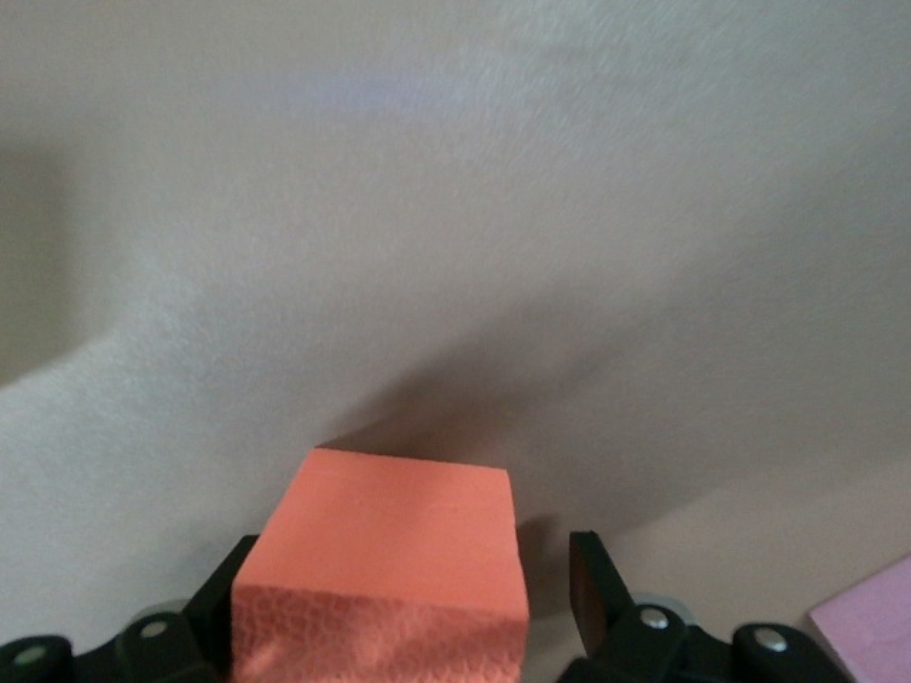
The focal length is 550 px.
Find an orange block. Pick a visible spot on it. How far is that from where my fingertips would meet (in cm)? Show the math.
Where the fingertips would meet: pixel (422, 544), depth ≈ 16.4 cm
Orange block: pixel (380, 575), depth ≈ 11.3 cm
Ahead = object depth - fingertip depth = 11.3 - 16.4 = -5.1 cm
Right of the fingertips ≈ -0.5 cm
Down from the fingertips ≈ -1.2 cm
Distance = sqrt(ahead^2 + right^2 + down^2) = sqrt((-5.1)^2 + (-0.5)^2 + (-1.2)^2) = 5.3 cm
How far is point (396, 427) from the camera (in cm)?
16.3
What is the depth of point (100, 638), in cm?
18.3
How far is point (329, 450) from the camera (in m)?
0.163
